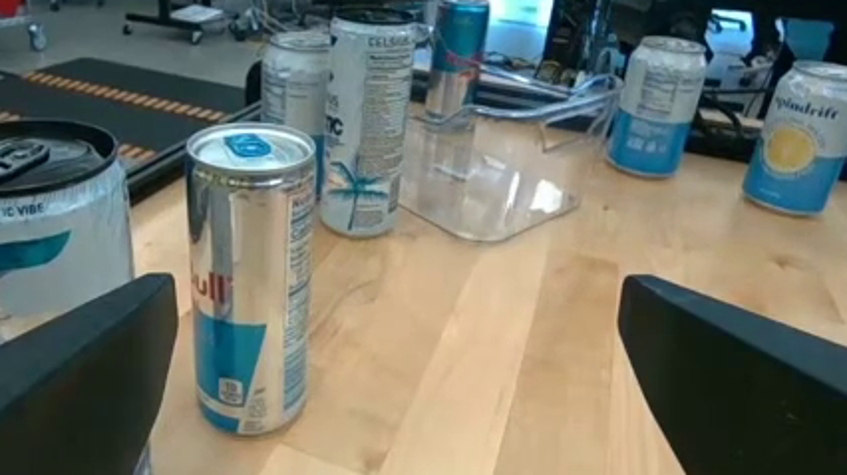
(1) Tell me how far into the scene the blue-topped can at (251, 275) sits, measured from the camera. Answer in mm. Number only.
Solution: 259
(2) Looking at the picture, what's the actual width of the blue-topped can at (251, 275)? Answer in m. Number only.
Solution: 0.051
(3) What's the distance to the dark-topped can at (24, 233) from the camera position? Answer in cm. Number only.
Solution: 17.1
